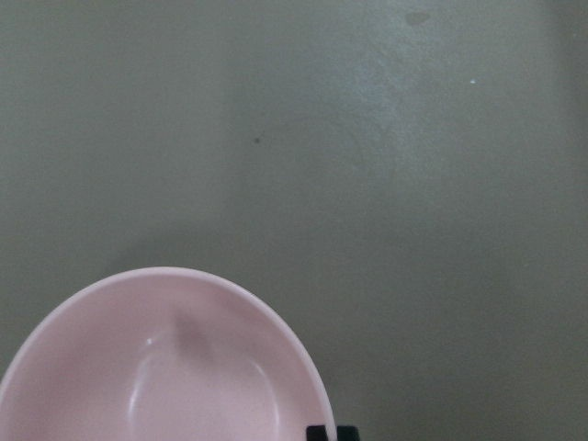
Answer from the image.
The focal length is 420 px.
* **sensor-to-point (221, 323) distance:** 20.3 cm
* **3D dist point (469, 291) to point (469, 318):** 1.2 cm
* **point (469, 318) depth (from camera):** 20.0 cm
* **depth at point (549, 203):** 20.5 cm
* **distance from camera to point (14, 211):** 25.5 cm
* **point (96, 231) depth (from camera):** 24.3 cm
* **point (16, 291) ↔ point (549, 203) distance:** 29.0 cm
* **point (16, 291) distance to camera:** 24.3 cm
